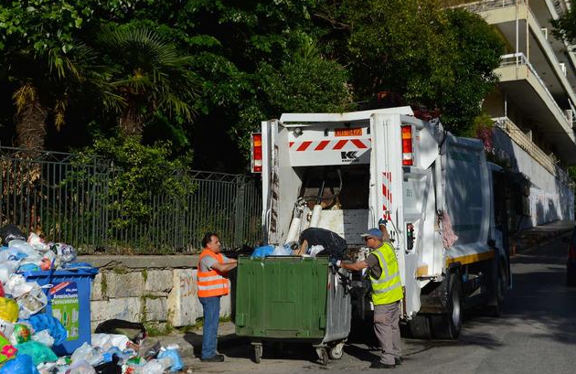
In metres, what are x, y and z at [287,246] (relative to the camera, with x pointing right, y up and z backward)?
(-0.01, -0.72, -9.45)

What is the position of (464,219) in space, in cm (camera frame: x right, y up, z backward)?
(259, -47, -1149)

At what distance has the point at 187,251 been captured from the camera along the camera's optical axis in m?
11.5

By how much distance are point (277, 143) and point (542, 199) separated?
45076 mm

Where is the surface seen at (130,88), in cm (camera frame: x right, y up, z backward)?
(-236, 148, -1163)

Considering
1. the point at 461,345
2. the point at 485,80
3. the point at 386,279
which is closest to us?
the point at 386,279

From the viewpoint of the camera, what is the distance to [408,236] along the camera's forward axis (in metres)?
9.03

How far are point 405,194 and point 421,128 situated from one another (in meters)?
1.05

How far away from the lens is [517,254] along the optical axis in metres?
29.9

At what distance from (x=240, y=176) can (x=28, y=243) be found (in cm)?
501

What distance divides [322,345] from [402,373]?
0.85m

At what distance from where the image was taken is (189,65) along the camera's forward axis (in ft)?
45.0

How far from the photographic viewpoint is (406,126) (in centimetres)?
904

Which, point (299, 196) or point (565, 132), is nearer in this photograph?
point (299, 196)

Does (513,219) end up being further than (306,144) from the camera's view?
Yes

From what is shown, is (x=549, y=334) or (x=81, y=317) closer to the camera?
(x=81, y=317)

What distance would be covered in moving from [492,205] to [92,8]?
724 cm

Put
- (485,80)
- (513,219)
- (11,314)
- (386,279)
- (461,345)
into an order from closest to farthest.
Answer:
(11,314)
(386,279)
(461,345)
(513,219)
(485,80)

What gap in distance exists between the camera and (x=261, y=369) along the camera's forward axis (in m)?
8.16

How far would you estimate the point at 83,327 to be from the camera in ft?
25.8

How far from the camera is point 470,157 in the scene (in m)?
11.9

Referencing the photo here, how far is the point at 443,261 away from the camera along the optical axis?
9.92 metres

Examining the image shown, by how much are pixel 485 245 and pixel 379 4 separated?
831cm
